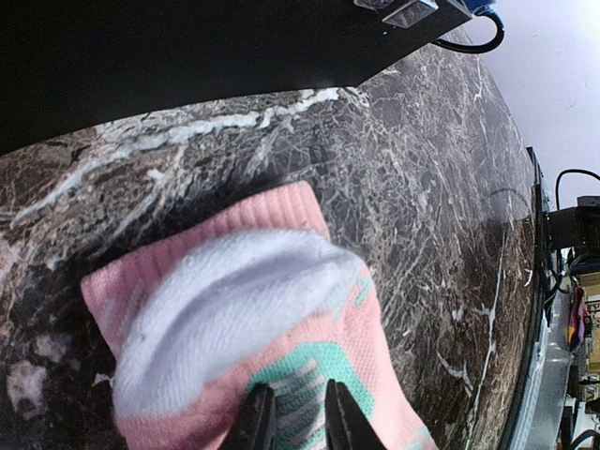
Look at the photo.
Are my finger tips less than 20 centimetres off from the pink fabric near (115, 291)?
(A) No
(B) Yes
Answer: B
